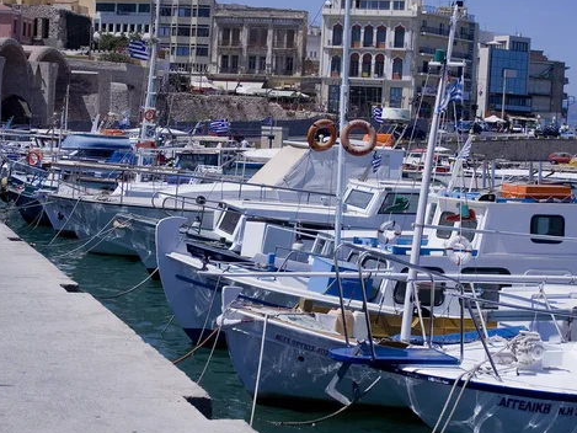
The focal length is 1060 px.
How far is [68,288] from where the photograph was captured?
608 inches

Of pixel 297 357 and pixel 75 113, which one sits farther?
pixel 75 113

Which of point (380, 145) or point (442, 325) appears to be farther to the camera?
point (380, 145)

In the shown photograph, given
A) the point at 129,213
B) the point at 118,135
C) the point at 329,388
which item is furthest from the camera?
the point at 118,135

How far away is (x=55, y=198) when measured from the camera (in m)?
28.7

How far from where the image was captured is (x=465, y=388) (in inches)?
412

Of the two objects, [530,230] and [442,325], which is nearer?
[442,325]

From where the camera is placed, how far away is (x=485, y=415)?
10551mm

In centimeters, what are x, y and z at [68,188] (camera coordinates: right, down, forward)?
(-638, -80, 3081)

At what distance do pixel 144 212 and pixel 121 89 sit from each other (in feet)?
166

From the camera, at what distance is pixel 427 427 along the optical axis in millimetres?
12266

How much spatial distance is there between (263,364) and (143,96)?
59784 mm

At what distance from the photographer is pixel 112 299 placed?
20.3 meters

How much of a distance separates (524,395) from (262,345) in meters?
3.40

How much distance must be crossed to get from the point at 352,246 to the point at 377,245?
473 centimetres

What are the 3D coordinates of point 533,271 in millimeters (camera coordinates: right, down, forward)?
(3702, 828, 15892)

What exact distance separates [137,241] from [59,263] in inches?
80.0

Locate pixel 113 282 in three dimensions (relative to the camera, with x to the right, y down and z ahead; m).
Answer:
(-3.73, 1.41, 22.71)

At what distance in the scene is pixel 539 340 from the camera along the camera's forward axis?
1096cm

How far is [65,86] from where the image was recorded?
237ft

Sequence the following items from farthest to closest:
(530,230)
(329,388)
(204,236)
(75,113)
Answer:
(75,113)
(204,236)
(530,230)
(329,388)

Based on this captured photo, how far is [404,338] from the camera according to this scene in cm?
1222

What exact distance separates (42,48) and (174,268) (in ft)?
193
